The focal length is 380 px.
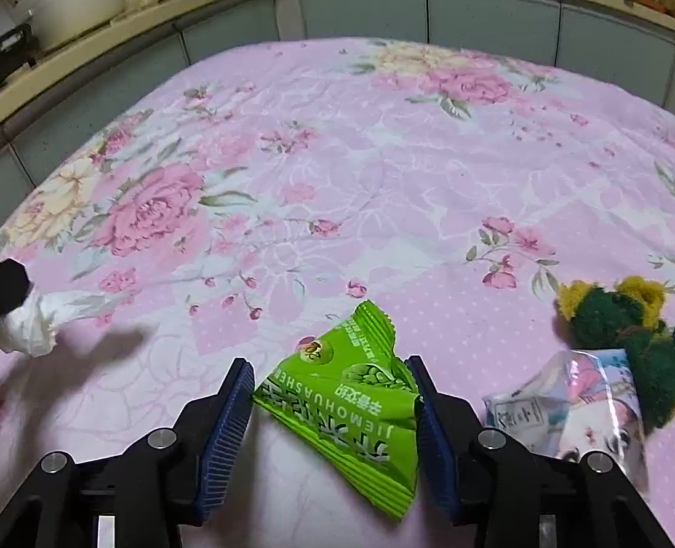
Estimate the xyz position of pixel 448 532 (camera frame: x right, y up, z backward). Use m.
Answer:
(0.035, -0.081, -0.094)

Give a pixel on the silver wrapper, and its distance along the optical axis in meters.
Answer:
(578, 407), 0.090 meters

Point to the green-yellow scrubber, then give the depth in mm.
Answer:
[632, 329], 103 mm

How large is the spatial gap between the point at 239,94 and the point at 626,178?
12.62 inches

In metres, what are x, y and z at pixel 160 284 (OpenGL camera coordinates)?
(-0.088, -0.005, -0.175)

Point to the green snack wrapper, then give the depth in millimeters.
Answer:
(353,405), 98 millimeters

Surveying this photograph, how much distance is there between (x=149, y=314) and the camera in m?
0.163

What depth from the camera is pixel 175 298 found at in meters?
0.168

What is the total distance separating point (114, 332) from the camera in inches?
6.19

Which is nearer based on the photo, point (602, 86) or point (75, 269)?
point (75, 269)

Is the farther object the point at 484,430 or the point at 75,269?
the point at 75,269

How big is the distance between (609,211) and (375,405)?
0.588 feet

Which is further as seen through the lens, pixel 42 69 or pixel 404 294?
pixel 42 69

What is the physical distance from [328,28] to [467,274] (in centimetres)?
105.1

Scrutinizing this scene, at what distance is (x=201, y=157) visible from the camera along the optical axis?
0.813 ft

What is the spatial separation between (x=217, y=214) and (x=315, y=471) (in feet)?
0.482

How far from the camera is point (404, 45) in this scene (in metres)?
0.360

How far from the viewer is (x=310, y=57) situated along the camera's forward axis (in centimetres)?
35.2

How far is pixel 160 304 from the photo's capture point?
0.166 metres

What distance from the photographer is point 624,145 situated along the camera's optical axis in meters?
0.217
